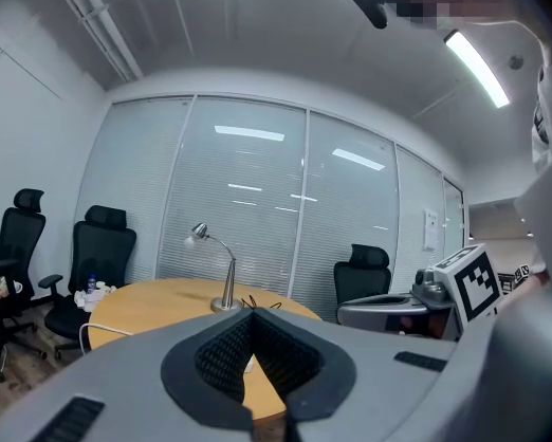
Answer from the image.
depth from camera for the spot at <352, 172>
Use feet.
Answer:
4.7
Looking at this photo, what's the depth of the spot at <379, 249>, in feet?
Answer:
3.8
Checking: how far is the lamp at <230, 288> from my camera right now, in feet?
Answer:
2.1
